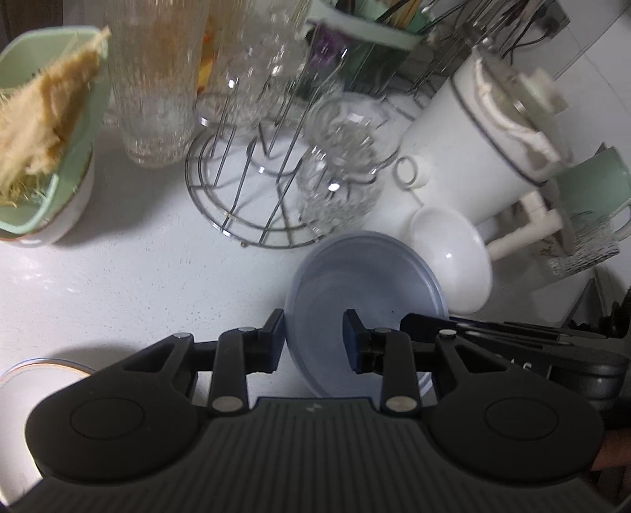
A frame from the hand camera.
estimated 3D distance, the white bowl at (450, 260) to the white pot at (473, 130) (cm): 15.0
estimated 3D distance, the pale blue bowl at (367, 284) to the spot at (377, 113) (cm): 11.4
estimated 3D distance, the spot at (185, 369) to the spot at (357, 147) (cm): 15.0
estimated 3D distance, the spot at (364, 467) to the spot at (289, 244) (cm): 22.6
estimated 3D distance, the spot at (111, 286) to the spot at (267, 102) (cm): 20.0
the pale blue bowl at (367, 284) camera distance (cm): 20.2
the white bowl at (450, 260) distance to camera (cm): 31.8
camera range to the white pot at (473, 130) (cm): 23.9
